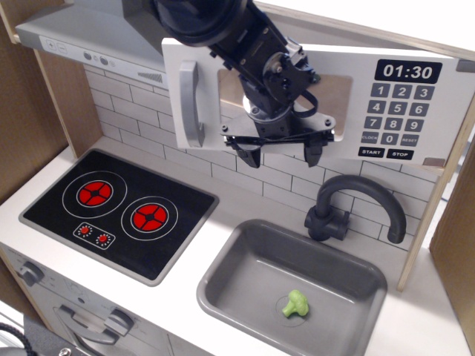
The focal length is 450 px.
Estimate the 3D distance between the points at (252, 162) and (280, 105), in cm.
10.4
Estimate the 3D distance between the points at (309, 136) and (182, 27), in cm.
20.8
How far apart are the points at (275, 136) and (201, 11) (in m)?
0.191
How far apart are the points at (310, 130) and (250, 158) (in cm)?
6.9
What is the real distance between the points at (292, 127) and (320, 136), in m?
0.028
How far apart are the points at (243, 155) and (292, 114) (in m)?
0.061
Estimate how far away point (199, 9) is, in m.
0.214
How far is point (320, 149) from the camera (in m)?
0.411
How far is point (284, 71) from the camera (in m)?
0.305
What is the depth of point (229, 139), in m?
0.425
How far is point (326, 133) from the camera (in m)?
0.403
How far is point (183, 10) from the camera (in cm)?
20.6
